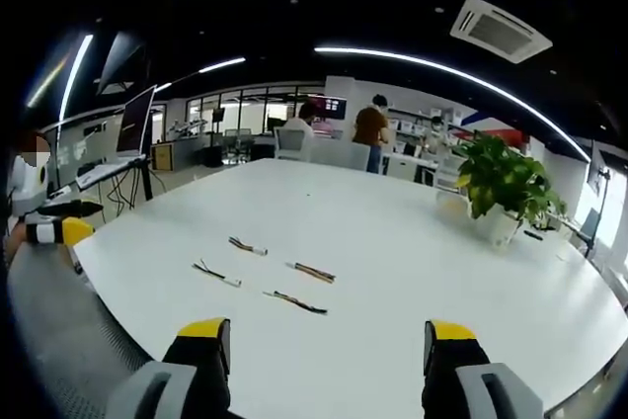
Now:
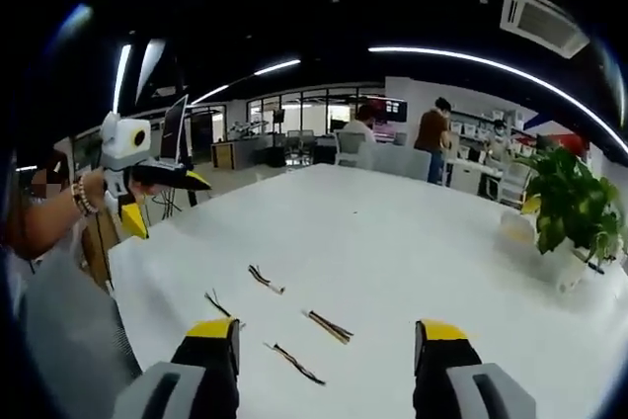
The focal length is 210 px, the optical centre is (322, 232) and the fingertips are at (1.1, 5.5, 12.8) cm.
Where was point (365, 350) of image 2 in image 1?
[350, 286]
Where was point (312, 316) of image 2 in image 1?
[298, 266]
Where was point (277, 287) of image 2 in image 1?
[262, 249]
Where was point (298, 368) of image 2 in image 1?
[300, 305]
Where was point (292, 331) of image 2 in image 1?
[284, 279]
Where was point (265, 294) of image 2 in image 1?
[250, 257]
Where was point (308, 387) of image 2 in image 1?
[313, 318]
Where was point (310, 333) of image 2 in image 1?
[300, 279]
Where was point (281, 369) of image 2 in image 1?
[285, 308]
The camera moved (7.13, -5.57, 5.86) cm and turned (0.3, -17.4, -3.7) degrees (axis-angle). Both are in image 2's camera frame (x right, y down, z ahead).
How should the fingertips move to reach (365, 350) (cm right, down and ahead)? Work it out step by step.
Same point in image 1: (350, 286)
Lens distortion: too large to triangulate
Depth ≈ 22.3 cm
Right of the camera ≈ 5.3 cm
Down from the camera ≈ 14.3 cm
Offset = (right, down, depth) − fingertips = (5.3, 14.3, 22.3) − (1.1, 5.5, 12.8) = (4.2, 8.8, 9.5) cm
Would closing now pinch that exact spot? no
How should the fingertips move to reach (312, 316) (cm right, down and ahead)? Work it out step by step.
Same point in image 1: (298, 266)
Lens distortion: small
Corrected for the turn = (298, 266) rotated by (-0.3, 17.4, 3.7) degrees = (360, 268)
Shift in x = 360 − 312 = 48 px
Pixels from centre = 360 − 322 = 38 px
Depth = (focal length × move right − pixels from centre × move ahead) / shift = (210 × 7.13 − 38 × 5.86) / 48 = (1497.3 − 222.68) / 48 = 1274.62 / 48 = 26.6 cm
Right of the camera ≈ -1.3 cm
Down from the camera ≈ 11.2 cm
Offset = (right, down, depth) − fingertips = (-1.3, 11.2, 26.6) − (1.1, 5.5, 12.8) = (-2.4, 5.7, 13.8) cm
Would closing now pinch that exact spot? no
